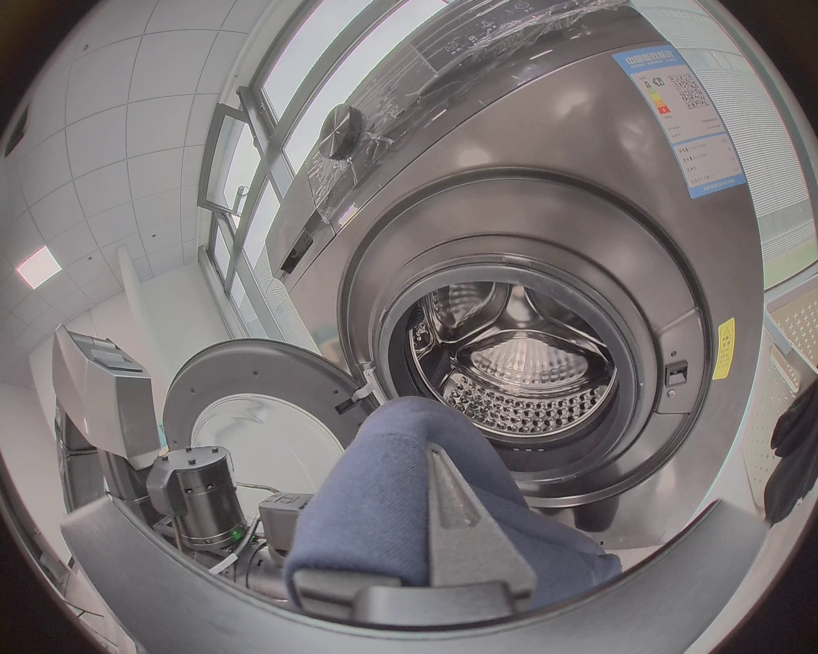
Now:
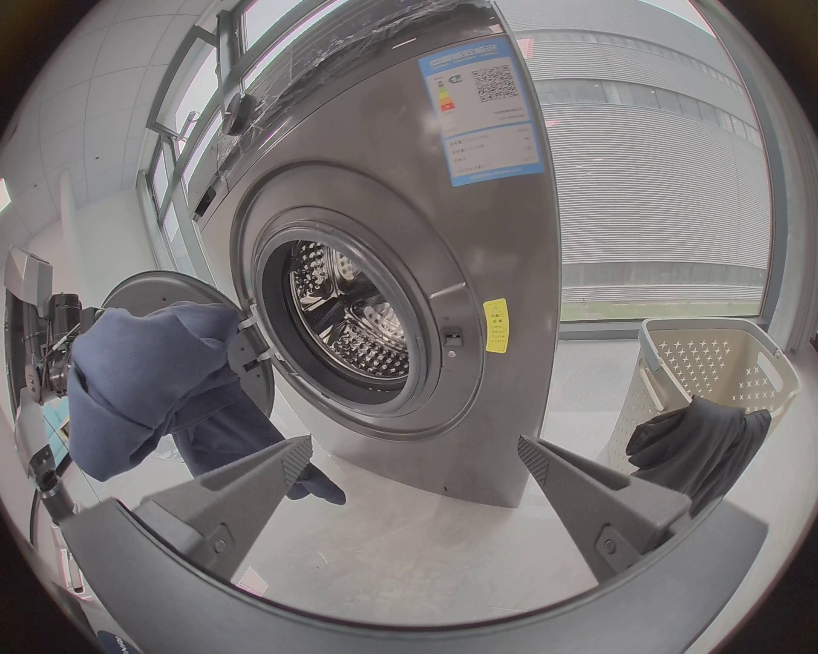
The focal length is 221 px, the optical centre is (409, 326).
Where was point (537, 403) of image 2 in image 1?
[736, 421]
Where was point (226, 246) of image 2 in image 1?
[330, 303]
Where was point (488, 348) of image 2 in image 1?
[715, 375]
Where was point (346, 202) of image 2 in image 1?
[549, 223]
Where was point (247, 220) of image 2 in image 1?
[365, 267]
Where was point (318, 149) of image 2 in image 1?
[500, 154]
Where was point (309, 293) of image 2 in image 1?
[413, 346]
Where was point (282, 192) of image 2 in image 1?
[429, 221]
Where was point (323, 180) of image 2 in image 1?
[508, 197]
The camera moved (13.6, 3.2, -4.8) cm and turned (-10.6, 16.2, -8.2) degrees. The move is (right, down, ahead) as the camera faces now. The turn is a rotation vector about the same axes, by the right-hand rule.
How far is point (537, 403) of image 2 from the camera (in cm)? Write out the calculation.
Match in image 1: (736, 421)
Lens distortion: too large to triangulate
Estimated depth ≈ 21.4 cm
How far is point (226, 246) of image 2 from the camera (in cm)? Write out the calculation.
Match in image 1: (330, 303)
Lens distortion: too large to triangulate
Estimated depth ≈ 31.1 cm
